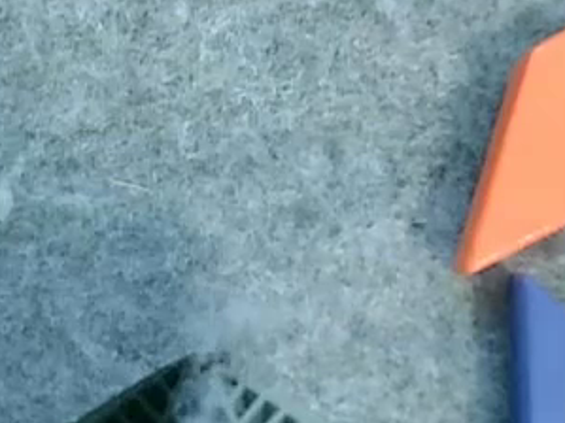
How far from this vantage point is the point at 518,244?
12.3 centimetres

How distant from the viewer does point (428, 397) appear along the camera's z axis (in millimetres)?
130

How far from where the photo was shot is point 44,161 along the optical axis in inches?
5.30

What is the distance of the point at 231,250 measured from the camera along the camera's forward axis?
0.436ft

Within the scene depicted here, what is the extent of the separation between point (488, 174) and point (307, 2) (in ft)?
0.131

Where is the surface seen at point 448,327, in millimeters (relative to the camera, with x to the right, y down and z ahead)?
(25, 18, 131)

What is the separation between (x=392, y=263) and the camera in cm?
13.2

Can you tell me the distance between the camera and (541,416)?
0.395 ft

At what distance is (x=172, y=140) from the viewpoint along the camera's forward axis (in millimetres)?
135

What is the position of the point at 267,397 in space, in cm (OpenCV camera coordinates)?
(-0.2, 2.5, 11.4)

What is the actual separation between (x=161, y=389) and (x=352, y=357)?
0.031 m

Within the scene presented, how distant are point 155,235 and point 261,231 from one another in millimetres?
17

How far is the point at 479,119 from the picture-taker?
5.31 inches

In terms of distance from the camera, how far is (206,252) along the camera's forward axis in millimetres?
133

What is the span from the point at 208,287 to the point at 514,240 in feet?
0.150

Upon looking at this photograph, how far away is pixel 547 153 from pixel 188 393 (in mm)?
61

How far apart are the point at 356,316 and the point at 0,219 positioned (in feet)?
0.191

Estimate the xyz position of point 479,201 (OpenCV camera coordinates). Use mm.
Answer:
(28, -1, 126)
